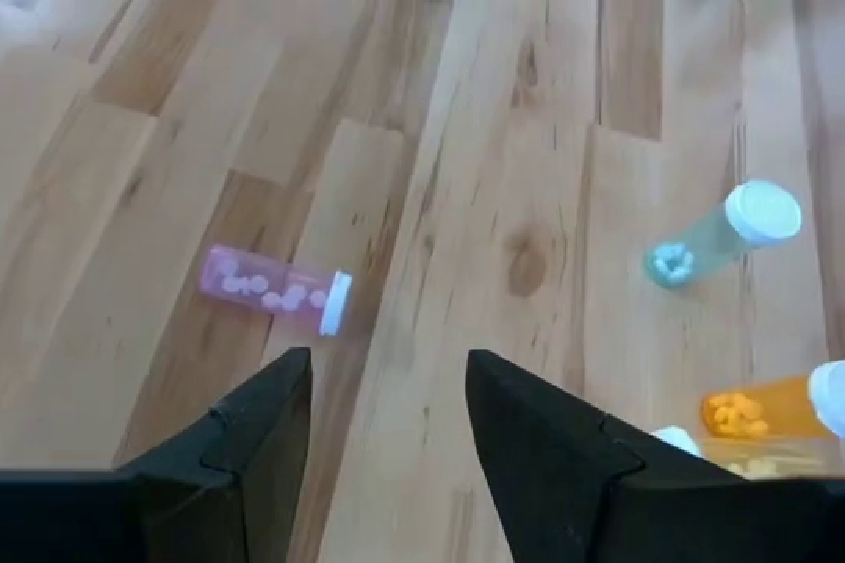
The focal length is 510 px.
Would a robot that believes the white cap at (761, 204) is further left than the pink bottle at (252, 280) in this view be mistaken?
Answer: yes
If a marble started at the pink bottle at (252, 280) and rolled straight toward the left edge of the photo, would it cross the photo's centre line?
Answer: no
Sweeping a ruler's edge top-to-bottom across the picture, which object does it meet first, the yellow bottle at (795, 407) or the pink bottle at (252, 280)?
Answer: the pink bottle
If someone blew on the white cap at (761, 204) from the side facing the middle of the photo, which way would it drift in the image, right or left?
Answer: right
